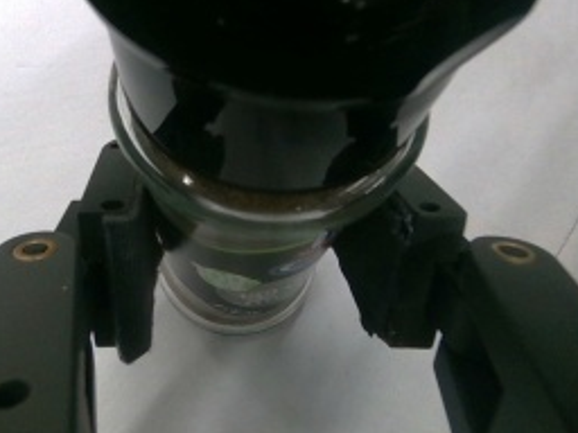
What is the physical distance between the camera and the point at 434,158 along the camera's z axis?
0.521 feet

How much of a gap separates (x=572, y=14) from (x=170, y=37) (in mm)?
202

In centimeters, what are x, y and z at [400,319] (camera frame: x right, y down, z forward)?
(1.5, 1.4, 6.9)

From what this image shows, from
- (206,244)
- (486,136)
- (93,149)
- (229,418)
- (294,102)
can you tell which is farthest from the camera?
(486,136)

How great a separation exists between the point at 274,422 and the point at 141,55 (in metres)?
0.107

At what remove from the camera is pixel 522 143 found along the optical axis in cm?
16.6

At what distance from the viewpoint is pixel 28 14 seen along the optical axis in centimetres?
16.1

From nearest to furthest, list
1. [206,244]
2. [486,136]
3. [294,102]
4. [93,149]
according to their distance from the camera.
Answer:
[294,102]
[206,244]
[93,149]
[486,136]

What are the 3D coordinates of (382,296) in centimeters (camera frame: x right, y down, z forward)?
(1.3, 1.1, 7.0)

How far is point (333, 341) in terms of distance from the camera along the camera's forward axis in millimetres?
131

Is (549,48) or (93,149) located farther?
(549,48)

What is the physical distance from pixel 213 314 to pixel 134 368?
0.034 metres

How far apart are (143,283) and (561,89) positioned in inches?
6.48

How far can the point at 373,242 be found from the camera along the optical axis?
0.073 meters

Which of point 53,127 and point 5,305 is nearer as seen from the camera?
point 5,305

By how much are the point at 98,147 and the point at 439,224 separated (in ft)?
0.369

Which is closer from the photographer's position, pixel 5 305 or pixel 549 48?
pixel 5 305

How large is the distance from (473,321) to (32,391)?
0.044m

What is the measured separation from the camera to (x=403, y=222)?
6.7cm

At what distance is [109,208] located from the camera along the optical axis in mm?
62

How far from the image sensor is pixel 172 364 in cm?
12.2

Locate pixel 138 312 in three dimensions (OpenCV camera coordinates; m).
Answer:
(-0.020, 0.013, 0.064)

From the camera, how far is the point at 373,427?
124mm
